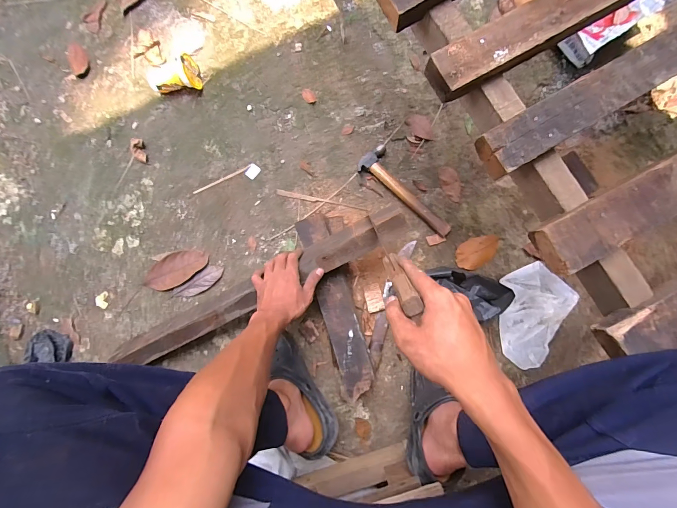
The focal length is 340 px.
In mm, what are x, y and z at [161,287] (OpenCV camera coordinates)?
(-386, 74, 733)

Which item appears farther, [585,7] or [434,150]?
[434,150]

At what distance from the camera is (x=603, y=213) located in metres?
0.41

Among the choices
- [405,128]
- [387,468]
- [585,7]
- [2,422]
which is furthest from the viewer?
[405,128]

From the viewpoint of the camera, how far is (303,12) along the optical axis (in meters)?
0.77

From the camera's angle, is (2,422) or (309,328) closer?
(2,422)

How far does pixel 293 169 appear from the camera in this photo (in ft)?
2.47

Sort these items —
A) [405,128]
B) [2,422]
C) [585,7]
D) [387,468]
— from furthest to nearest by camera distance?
[405,128]
[387,468]
[585,7]
[2,422]

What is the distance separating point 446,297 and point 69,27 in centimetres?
101.5

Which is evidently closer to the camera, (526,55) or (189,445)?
(189,445)

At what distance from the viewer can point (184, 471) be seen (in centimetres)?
24.0

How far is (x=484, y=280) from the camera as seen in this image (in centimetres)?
66.7

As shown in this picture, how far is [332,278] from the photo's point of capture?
0.65m

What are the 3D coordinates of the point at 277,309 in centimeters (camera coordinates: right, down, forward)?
(-9.5, 8.6, 52.4)

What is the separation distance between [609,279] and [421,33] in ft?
1.45

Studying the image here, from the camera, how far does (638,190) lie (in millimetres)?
410

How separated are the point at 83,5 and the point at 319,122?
0.61 metres

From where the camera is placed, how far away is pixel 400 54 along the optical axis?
750 mm

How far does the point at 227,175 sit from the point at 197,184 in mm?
70

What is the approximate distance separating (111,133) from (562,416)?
0.99 meters

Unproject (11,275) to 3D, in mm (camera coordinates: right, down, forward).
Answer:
(-726, 47, 747)

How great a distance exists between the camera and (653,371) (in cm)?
35.3

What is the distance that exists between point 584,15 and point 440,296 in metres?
0.43
